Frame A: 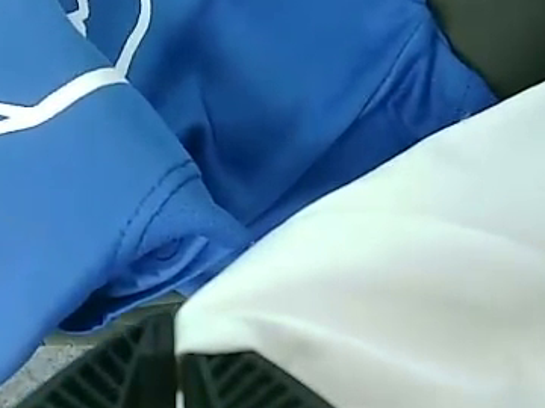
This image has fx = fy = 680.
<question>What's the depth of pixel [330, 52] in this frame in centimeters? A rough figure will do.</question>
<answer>~22 cm.</answer>
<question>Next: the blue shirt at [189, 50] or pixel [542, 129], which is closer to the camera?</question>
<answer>Pixel [542, 129].</answer>
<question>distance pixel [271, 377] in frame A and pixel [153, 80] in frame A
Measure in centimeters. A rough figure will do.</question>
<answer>~12 cm.</answer>
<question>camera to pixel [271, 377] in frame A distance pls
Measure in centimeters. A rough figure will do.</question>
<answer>~11 cm.</answer>
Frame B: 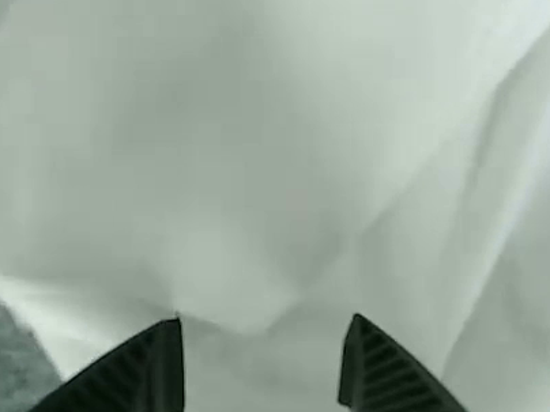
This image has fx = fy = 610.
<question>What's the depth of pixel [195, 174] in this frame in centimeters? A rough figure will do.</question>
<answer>~14 cm.</answer>
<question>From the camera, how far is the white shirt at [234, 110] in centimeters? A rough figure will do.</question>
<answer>~13 cm.</answer>
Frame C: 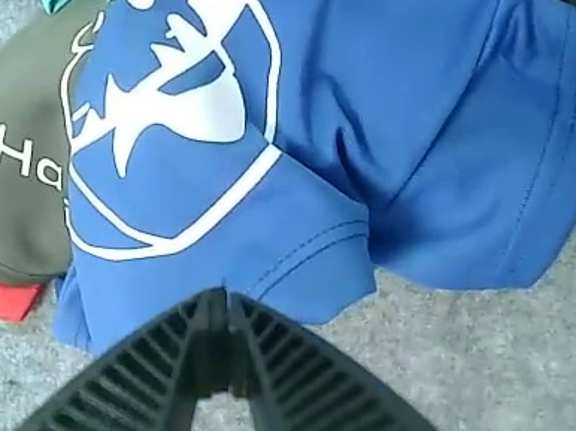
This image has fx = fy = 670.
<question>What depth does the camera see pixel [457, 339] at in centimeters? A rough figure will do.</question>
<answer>~27 cm.</answer>
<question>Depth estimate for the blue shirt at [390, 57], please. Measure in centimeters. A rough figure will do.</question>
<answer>~24 cm.</answer>
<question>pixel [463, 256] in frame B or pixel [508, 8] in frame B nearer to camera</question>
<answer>Pixel [508, 8] in frame B.</answer>
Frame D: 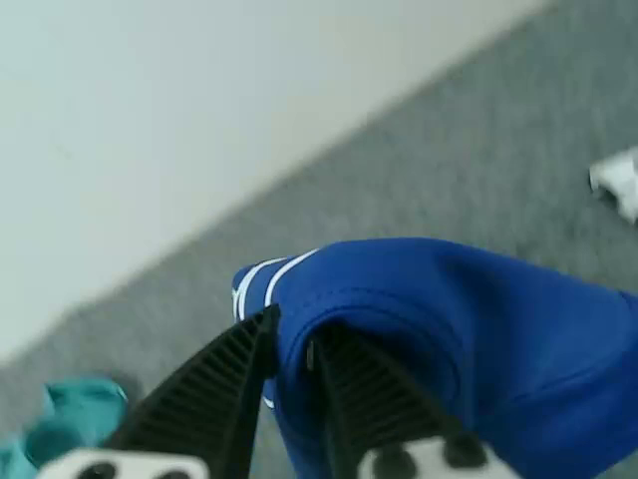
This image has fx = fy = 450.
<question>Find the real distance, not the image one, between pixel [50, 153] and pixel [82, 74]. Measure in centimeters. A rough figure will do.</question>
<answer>~10 cm.</answer>
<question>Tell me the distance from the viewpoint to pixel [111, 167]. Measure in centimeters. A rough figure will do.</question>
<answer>~51 cm.</answer>
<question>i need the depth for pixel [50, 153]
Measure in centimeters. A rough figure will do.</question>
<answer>~47 cm.</answer>
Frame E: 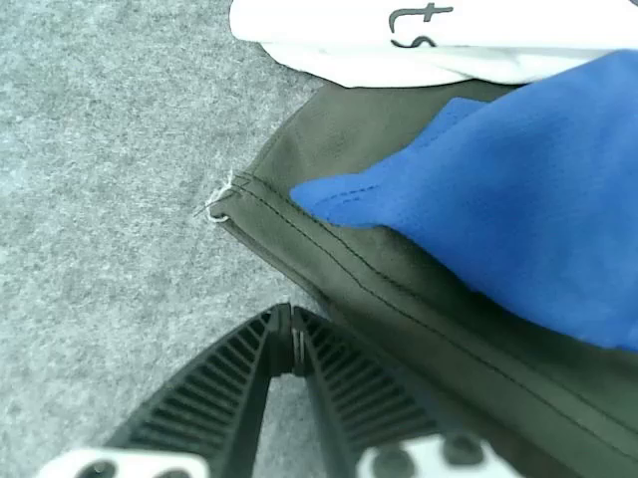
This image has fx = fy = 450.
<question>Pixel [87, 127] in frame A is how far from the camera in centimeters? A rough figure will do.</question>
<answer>~15 cm.</answer>
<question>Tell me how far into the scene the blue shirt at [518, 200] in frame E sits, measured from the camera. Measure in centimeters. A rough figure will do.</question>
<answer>~12 cm.</answer>
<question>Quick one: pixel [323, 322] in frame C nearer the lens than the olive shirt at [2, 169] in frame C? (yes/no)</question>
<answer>Yes.</answer>
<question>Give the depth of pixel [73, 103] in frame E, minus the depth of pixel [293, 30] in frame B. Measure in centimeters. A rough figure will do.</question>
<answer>5 cm.</answer>
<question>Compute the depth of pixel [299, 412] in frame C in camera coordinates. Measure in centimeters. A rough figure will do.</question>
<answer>~10 cm.</answer>
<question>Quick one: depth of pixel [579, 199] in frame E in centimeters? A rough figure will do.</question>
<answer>~12 cm.</answer>
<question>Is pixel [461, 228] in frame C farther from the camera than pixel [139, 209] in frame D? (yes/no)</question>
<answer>No.</answer>
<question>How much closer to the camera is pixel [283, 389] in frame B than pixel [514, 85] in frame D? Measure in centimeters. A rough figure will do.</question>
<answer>33 cm.</answer>
